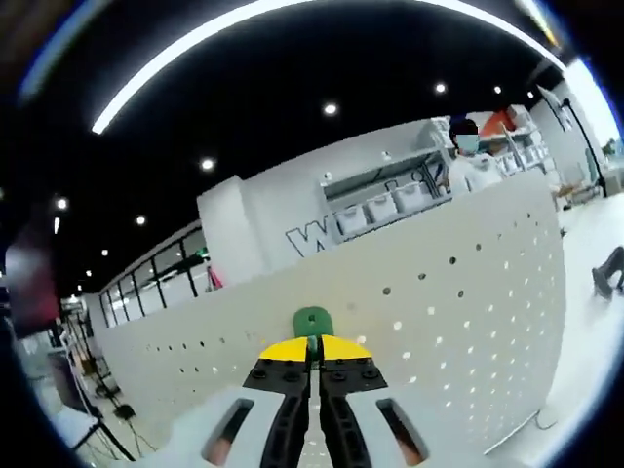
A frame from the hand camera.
- What's the distance between point (x=214, y=214) and point (x=240, y=322)? (Unit: cm) Format: JSON
- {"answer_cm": 277}
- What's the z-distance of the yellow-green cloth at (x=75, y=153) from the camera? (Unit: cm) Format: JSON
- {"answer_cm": null}
- For this image, determine the depth of the green hook at (x=313, y=322). (Unit: cm) Format: JSON
- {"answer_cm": 12}
- What's the camera depth reading for point (x=234, y=283)? (Unit: cm) Format: JSON
- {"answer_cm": 241}
